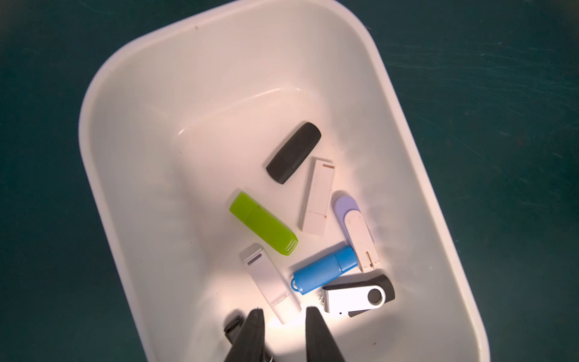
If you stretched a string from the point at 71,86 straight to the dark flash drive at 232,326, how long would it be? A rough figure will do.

approximately 23 centimeters

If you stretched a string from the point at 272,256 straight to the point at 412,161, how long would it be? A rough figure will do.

approximately 12 centimeters

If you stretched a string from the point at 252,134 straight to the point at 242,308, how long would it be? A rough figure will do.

approximately 13 centimeters

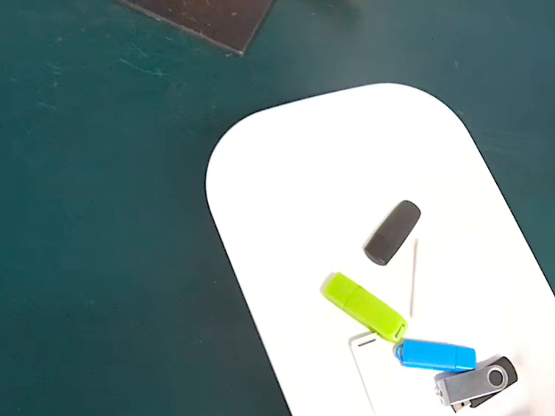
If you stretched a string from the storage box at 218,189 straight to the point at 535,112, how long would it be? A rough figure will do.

approximately 26 centimeters

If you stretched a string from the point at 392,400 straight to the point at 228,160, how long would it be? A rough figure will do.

approximately 16 centimeters

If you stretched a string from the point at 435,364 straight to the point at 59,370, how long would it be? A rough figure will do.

approximately 21 centimeters

